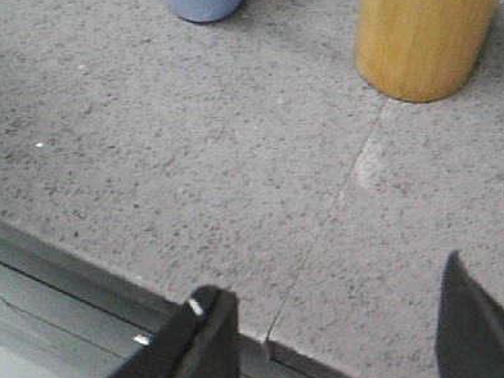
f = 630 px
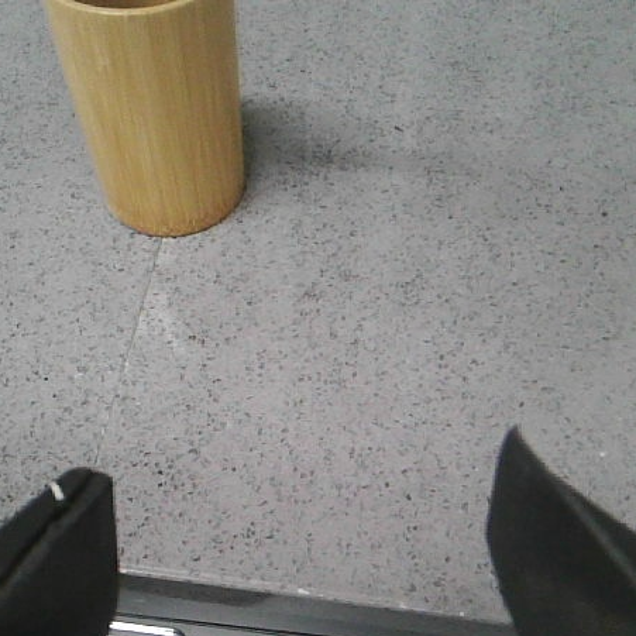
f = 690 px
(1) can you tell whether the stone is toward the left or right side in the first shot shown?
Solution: right
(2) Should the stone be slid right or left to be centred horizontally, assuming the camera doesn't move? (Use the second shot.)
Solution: right
